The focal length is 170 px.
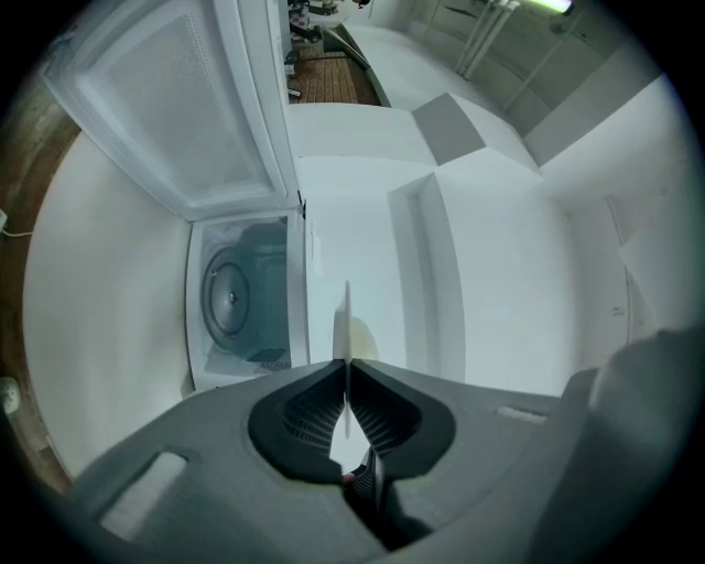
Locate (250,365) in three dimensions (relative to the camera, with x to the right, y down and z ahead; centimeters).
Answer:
(-20.3, 17.6, 28.6)

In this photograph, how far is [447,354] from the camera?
22.19 inches

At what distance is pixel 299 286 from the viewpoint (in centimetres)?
26.3

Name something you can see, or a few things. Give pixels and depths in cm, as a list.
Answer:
- bare turntable (232,296): 36.2 cm

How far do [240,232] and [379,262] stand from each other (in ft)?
1.59

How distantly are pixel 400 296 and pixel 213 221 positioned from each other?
627mm

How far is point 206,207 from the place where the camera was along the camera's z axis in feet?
0.73

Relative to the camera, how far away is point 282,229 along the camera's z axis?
0.37 metres

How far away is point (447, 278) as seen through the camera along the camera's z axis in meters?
0.57

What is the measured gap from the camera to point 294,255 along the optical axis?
0.27 metres

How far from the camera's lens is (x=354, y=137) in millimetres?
515

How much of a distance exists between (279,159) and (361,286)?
507 millimetres

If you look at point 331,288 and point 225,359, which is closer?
point 225,359

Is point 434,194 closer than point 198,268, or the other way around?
point 198,268

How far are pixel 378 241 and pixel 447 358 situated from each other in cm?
54.6

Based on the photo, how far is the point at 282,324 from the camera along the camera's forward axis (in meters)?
0.50

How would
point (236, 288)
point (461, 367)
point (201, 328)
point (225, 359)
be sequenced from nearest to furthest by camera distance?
point (201, 328) → point (225, 359) → point (236, 288) → point (461, 367)

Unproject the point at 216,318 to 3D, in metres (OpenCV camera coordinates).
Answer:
(-0.282, 0.085, 0.290)
